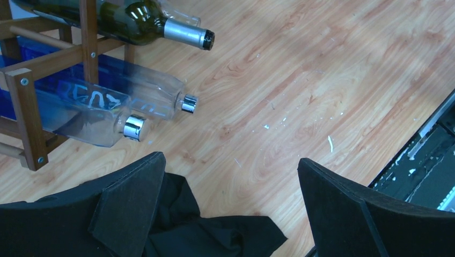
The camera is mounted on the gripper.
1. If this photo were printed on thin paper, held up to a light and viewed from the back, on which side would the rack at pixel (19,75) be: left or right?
right
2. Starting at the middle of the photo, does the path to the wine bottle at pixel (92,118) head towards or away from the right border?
away from
